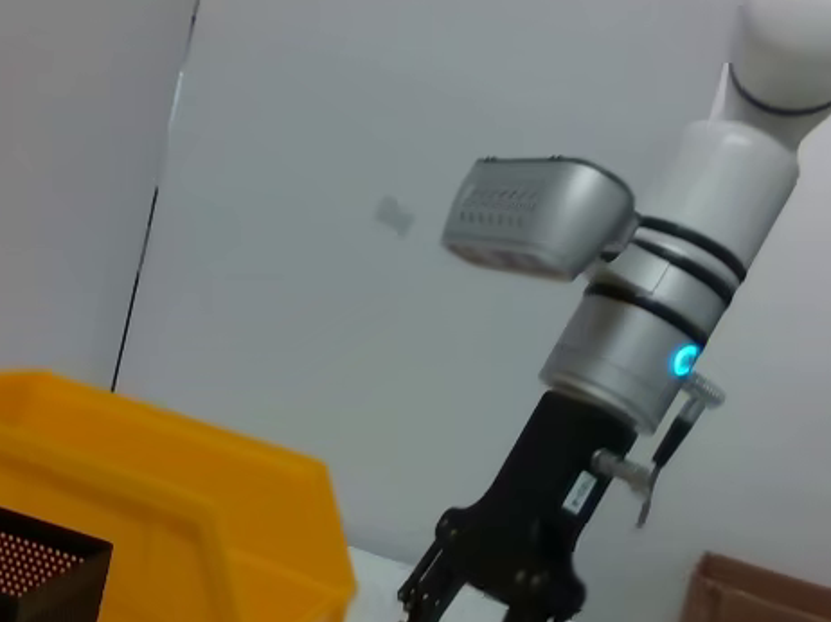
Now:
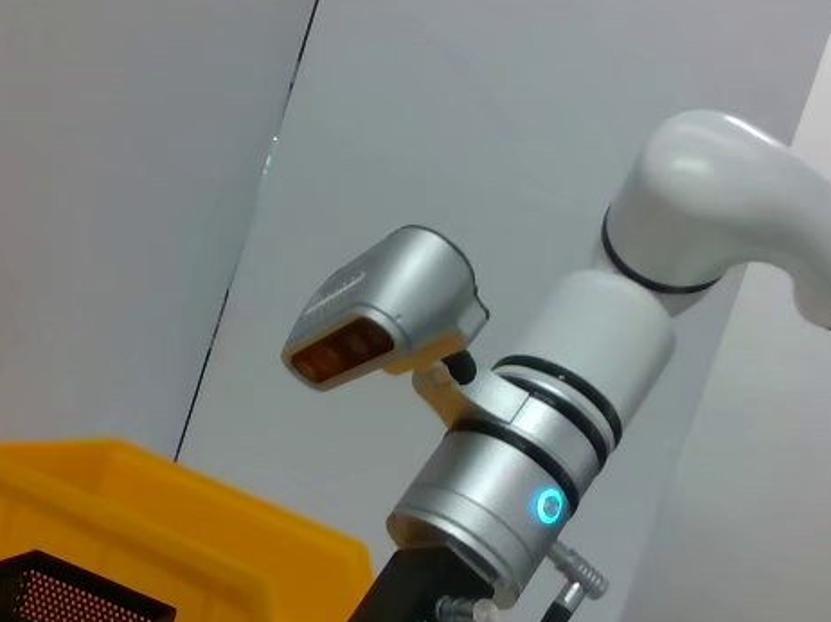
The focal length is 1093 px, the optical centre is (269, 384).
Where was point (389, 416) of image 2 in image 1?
[336, 329]
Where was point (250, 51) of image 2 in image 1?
out of view
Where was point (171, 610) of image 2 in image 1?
[107, 546]
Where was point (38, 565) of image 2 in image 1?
out of view
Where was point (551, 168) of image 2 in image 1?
[490, 46]
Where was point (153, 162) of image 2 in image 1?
[56, 62]
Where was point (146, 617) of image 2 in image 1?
[78, 556]
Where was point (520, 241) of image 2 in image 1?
[462, 130]
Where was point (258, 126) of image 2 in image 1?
[171, 22]
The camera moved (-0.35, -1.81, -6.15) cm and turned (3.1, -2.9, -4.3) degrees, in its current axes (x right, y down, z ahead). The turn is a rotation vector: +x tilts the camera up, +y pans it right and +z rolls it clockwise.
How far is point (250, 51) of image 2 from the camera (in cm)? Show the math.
Same point in image 1: out of view, so can't triangulate
Estimated depth ~ 88.0 cm
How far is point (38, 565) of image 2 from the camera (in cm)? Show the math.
Same point in image 1: out of view, so can't triangulate
Estimated depth ~ 47.6 cm
